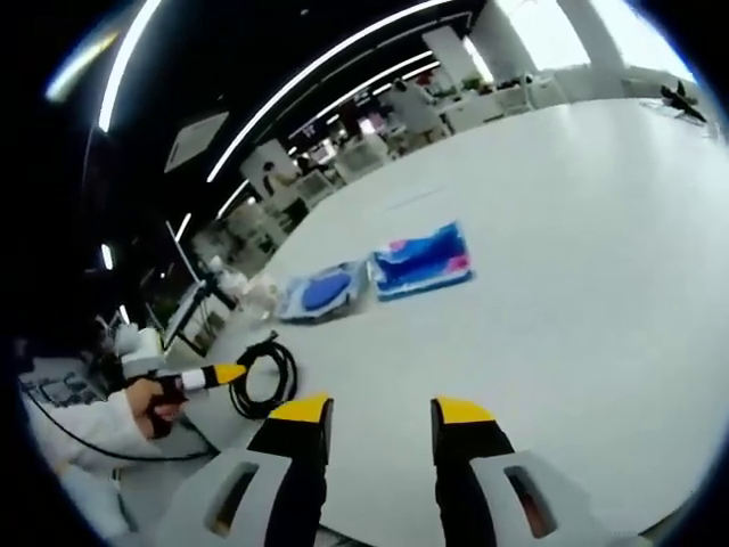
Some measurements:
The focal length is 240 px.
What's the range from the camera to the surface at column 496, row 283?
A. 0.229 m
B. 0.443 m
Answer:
A
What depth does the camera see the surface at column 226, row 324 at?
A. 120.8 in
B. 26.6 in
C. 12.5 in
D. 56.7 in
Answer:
B
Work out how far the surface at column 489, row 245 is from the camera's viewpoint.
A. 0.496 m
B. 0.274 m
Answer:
B
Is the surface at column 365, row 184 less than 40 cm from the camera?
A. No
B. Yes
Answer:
A
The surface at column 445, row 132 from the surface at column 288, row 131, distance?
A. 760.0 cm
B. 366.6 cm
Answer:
B
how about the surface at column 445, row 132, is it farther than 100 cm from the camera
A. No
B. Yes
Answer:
B
